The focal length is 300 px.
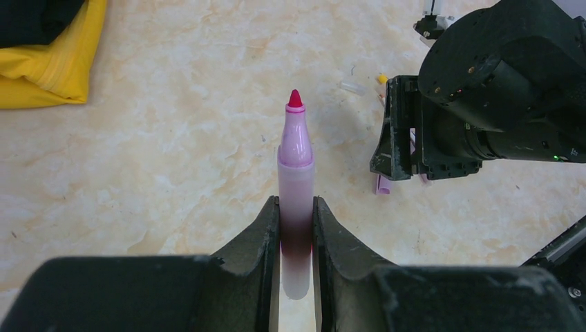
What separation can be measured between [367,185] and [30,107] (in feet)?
1.41

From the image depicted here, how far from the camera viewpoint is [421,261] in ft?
1.25

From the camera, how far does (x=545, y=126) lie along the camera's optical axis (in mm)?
181

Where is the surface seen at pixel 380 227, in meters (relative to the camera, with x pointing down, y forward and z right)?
(0.079, 0.387, 0.107)

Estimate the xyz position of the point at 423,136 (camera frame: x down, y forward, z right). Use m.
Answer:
(-0.027, 0.272, 0.114)

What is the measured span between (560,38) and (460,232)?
31.5cm

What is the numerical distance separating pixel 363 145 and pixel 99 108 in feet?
1.15

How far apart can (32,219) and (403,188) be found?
44.4 cm

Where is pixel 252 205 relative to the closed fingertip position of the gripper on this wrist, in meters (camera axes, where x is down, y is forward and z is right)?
(0.029, 0.218, -0.056)

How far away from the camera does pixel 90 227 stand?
0.33 meters

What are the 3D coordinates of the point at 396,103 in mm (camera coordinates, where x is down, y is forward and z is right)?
(-60, 284, 94)

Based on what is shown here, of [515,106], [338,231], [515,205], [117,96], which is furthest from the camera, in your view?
[515,205]

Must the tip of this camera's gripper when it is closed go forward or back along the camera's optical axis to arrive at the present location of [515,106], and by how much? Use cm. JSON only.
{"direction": "forward", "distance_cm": 2.0}

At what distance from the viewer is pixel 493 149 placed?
22.6 cm

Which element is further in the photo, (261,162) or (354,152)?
(354,152)

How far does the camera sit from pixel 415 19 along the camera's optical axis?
0.54m

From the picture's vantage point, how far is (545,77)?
0.16 m

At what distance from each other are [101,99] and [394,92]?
1.173 feet

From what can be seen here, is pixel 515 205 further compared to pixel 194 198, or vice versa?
pixel 515 205

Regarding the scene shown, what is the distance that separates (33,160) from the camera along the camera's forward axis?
34.0cm

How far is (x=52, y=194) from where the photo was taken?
1.088ft

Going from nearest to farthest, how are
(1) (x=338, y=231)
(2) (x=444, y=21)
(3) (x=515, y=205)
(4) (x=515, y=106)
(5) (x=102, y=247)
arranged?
(1) (x=338, y=231)
(4) (x=515, y=106)
(2) (x=444, y=21)
(5) (x=102, y=247)
(3) (x=515, y=205)

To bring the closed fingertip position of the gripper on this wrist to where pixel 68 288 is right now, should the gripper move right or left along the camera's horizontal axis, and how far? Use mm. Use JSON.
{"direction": "left", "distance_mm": 25}

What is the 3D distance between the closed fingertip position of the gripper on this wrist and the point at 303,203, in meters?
0.03

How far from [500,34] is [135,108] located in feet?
1.28

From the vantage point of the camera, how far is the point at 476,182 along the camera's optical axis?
437mm

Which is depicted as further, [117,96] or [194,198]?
[117,96]
